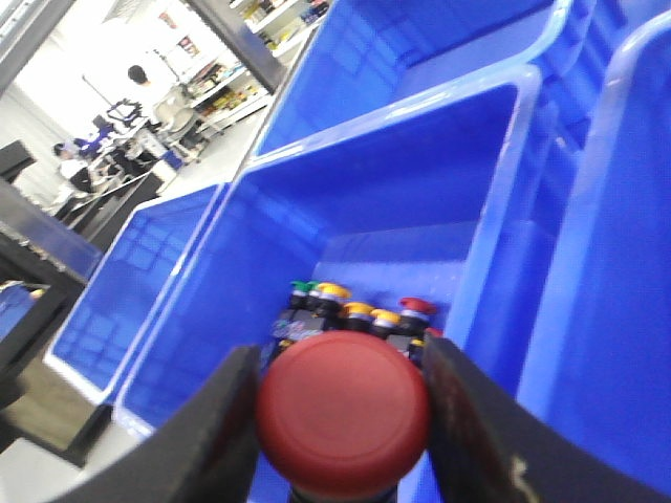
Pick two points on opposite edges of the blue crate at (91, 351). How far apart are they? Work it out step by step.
Real size ≈ 32.3 cm
Edges: (74, 386), (176, 198)
Apparent size = √((176 - 74)² + (386 - 198)²) = 214 px
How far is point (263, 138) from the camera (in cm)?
67.8
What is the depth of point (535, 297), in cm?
29.3
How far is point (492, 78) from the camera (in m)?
0.365
